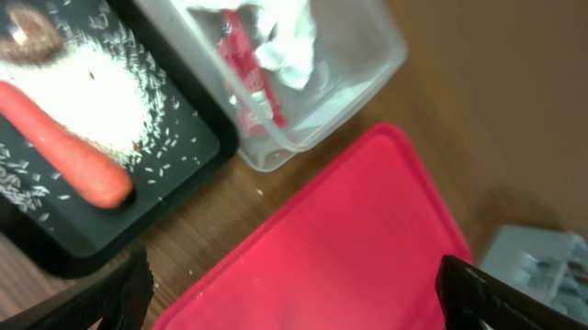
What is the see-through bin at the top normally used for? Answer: Holding or storing small items
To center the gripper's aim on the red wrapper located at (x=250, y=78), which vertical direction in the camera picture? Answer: up
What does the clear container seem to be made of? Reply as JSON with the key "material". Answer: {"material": "plastic"}
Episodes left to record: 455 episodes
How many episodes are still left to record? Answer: There are 455 episodes left to record.
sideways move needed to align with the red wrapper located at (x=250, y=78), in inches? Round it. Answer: 2 to the left
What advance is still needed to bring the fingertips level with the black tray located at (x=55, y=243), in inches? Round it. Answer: 5
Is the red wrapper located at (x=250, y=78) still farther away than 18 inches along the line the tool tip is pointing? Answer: no
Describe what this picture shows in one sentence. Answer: A brown surface holds a black tray with white grains and an orange-red handle-like object in it, a clear bin with red and white items inside, a flat red tray, and a blurry pale object at the right, with dark gripper fingers at the bottom edge.
